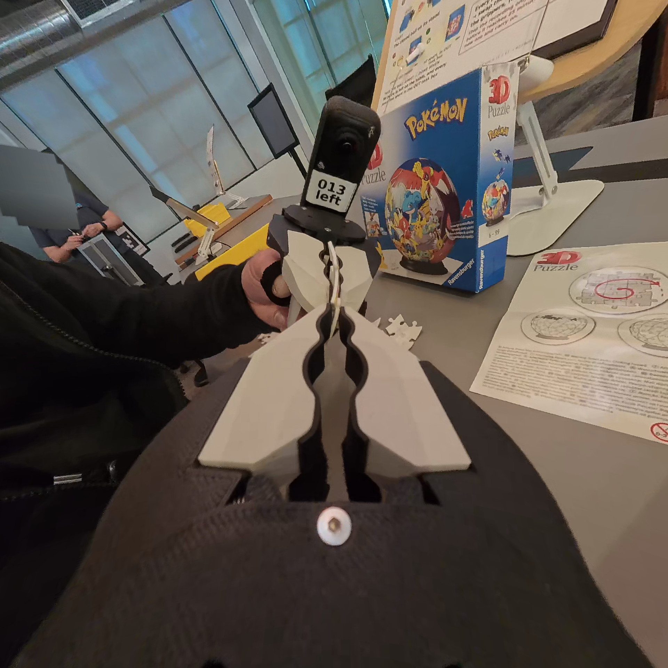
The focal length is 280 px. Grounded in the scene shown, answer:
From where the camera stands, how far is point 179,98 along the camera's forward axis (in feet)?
13.489

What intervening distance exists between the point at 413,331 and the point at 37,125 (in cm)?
565.7

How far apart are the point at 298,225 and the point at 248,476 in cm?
20.3

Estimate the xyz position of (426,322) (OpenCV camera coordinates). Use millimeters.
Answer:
(110, -14, 336)

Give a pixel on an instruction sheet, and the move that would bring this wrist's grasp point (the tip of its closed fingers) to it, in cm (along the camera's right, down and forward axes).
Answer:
(585, 343), offset (20.2, 2.3, 7.3)

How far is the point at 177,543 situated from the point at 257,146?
5.918 metres

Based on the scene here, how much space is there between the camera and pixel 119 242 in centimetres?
237.3

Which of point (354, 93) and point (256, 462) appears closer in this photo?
point (256, 462)

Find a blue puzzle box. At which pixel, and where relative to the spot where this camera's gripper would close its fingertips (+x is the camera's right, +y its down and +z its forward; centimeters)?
(434, 202), offset (11.0, -13.0, 15.6)

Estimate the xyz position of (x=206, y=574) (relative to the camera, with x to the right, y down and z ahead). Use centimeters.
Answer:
(-2.0, 3.8, 4.4)

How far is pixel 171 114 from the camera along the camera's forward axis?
13.540 feet

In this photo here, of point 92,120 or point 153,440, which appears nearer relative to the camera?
point 153,440

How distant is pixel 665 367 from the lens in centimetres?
18.9

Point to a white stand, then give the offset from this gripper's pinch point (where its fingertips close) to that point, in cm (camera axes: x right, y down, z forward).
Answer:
[553, 202], offset (29.8, -16.4, 22.8)

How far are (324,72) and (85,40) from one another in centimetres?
322.1

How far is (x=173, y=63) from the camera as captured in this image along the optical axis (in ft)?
12.952

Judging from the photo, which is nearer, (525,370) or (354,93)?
(525,370)

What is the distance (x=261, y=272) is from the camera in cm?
25.3

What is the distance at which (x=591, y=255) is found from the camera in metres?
0.290

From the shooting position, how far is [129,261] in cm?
225.3
